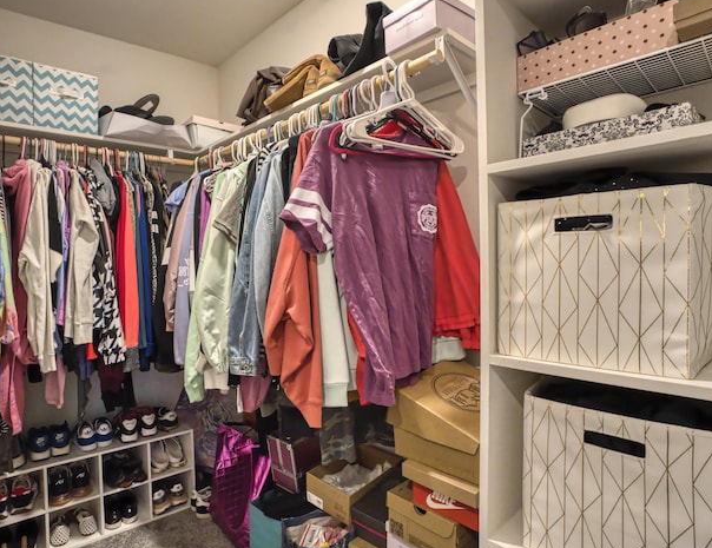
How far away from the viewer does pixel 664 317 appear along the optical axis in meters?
0.73

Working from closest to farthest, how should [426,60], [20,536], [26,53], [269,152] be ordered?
[426,60] < [269,152] < [20,536] < [26,53]

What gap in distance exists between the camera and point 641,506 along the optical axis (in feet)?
2.44

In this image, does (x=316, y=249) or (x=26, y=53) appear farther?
(x=26, y=53)

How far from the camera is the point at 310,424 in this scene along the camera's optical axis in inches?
42.3

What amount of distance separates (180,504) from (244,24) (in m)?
2.51

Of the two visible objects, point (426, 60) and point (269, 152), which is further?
point (269, 152)

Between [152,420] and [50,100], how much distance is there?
5.07ft

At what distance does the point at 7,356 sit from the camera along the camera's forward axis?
1641mm

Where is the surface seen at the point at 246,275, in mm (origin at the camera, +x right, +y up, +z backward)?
(-306, -3, -1273)

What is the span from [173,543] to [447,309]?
172cm

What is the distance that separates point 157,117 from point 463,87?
66.0 inches

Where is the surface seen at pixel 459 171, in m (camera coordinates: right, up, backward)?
(0.34, 0.34, -1.50)

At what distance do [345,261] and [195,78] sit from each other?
2.30 m

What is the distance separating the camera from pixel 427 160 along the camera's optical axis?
1286mm

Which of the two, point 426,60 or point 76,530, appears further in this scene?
point 76,530

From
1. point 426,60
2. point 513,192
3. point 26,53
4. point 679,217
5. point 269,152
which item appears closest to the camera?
point 679,217

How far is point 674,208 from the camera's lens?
0.71m

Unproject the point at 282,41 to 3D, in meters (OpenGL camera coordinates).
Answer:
(-0.37, 1.18, -2.32)

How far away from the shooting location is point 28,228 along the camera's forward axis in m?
1.65

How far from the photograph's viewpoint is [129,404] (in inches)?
79.5

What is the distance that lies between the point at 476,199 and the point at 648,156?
65 centimetres

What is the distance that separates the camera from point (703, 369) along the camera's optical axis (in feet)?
2.53
